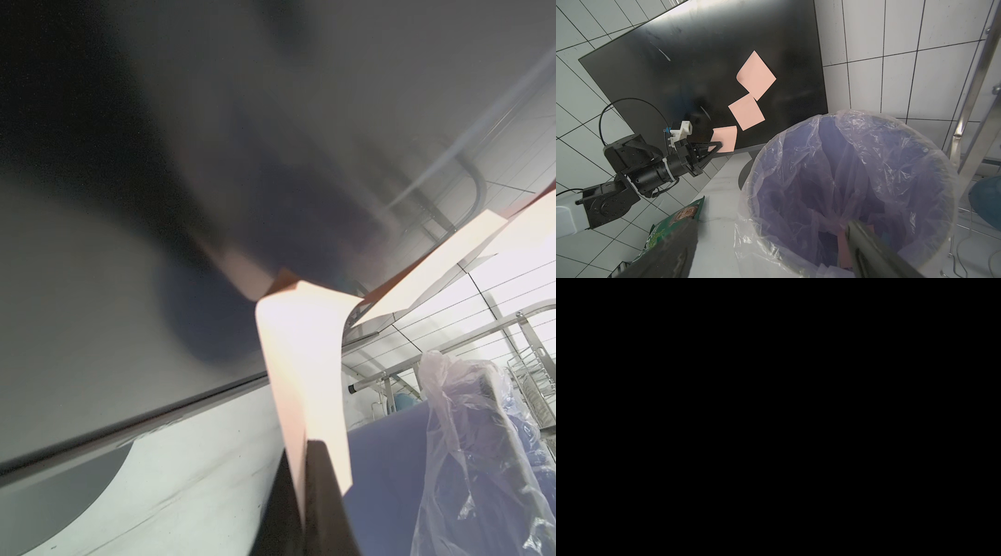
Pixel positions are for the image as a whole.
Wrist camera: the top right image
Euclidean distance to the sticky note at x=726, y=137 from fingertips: 0.36 m.
